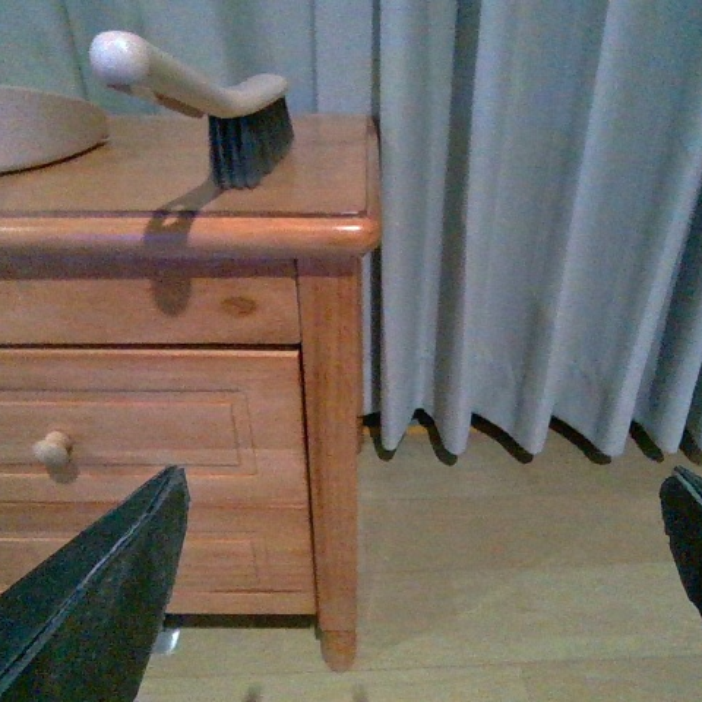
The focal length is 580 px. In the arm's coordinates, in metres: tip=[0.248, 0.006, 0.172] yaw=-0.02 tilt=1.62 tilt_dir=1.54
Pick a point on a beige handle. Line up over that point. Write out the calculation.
Beige handle: at (53, 449)
Where the gripper would land: below the picture
Error right in the picture ~ -0.257 m
Error up in the picture ~ 0.282 m
Picture right, in the arm's axes = (cos(yaw), sin(yaw)) = (cos(-0.02), sin(-0.02)) = (1.000, -0.020)
Picture up, in the arm's axes = (-sin(yaw), cos(yaw)) = (0.020, 1.000)
Move = error right * picture right + error up * picture up = -0.257 * (1.000, -0.020) + 0.282 * (0.020, 1.000) = (-0.251, 0.287) m
Target = tip + move = (0.248, 0.006) + (-0.251, 0.287) = (-0.003, 0.293) m
Distance to move = sqrt((-0.251)**2 + 0.287**2) = 0.381 m
Lined up before the move (within 0.02 m)? 0.381 >= 0.02, so no
